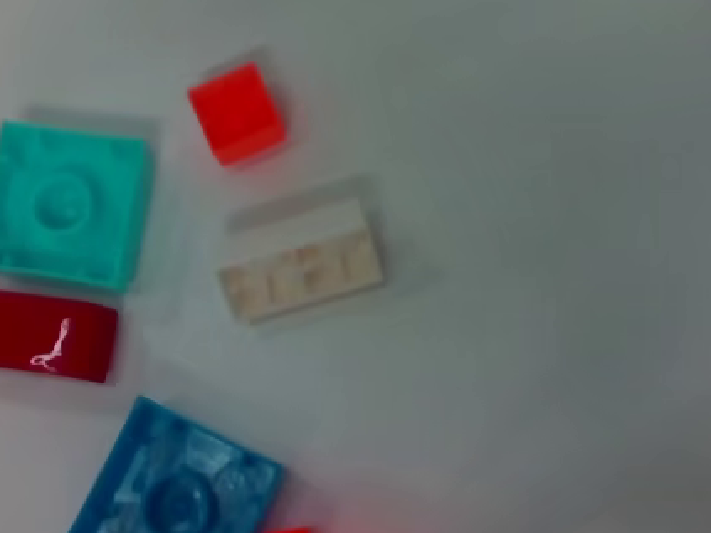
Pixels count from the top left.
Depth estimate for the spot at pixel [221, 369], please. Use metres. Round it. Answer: 0.21 m
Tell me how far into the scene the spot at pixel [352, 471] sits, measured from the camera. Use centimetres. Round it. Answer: 20 cm
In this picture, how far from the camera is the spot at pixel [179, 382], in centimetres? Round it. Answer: 21 cm
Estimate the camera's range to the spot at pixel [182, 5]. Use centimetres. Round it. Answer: 22 cm
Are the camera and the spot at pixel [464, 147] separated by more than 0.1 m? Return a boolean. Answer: true
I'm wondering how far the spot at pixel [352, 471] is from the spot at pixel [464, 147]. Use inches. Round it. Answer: 3 in
